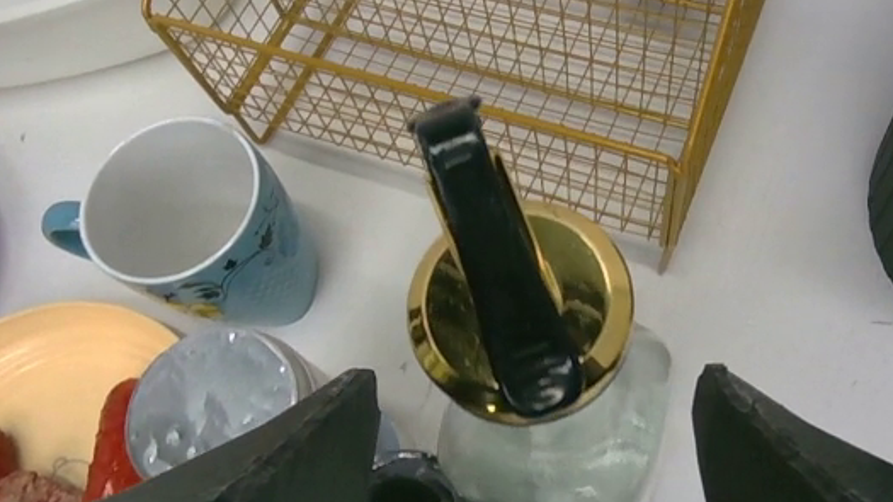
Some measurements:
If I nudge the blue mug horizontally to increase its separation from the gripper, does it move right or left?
Left.

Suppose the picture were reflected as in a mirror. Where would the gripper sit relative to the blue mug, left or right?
Left.

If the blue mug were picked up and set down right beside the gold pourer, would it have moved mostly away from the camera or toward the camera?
Toward the camera.

